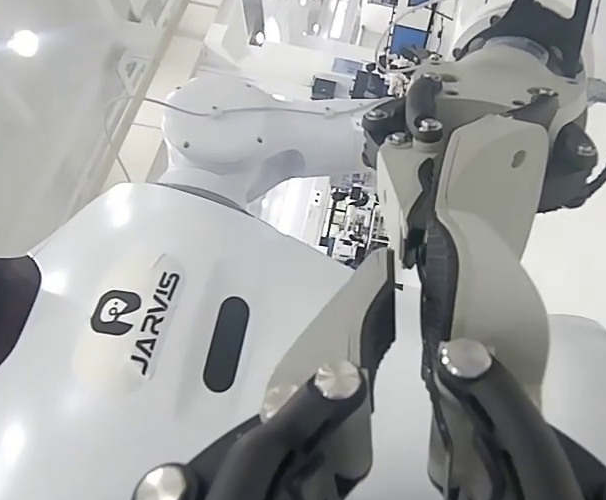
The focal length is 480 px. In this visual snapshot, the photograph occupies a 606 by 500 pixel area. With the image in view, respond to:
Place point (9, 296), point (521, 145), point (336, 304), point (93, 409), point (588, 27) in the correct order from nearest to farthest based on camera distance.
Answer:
1. point (336, 304)
2. point (521, 145)
3. point (588, 27)
4. point (93, 409)
5. point (9, 296)

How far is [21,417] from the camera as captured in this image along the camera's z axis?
35.5 centimetres

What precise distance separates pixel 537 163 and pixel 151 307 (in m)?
0.283

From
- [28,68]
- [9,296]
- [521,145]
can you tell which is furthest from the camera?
[28,68]

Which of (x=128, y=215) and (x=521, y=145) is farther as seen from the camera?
(x=128, y=215)

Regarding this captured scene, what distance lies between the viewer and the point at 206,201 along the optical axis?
43.1cm

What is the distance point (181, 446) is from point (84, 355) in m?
0.091

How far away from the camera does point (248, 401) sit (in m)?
0.354

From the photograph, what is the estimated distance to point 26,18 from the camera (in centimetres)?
367.5

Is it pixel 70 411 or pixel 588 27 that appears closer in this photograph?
pixel 588 27

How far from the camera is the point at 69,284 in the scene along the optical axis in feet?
1.252

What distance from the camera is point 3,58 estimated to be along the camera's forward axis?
3593 mm

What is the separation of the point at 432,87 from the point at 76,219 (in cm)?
37.4

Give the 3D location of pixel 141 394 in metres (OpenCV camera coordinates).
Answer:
(-0.104, 0.095, 0.332)

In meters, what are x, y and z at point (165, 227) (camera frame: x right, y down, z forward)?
(-0.105, -0.019, 0.398)

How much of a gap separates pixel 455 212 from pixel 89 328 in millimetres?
304

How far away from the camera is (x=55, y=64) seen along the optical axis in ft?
13.099

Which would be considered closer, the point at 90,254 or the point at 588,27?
the point at 588,27

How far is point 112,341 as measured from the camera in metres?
0.344

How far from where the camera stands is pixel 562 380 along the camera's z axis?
0.421m

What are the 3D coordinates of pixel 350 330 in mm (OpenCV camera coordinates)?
(11, 17, 100)

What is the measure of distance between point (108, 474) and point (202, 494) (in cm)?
29.5

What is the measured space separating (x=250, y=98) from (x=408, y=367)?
0.328m
